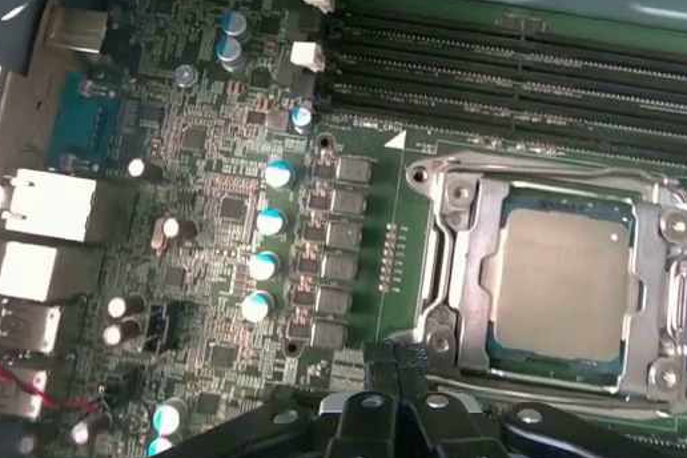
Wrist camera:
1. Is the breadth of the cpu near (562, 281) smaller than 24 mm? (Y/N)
N
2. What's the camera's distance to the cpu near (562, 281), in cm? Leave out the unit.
16.3
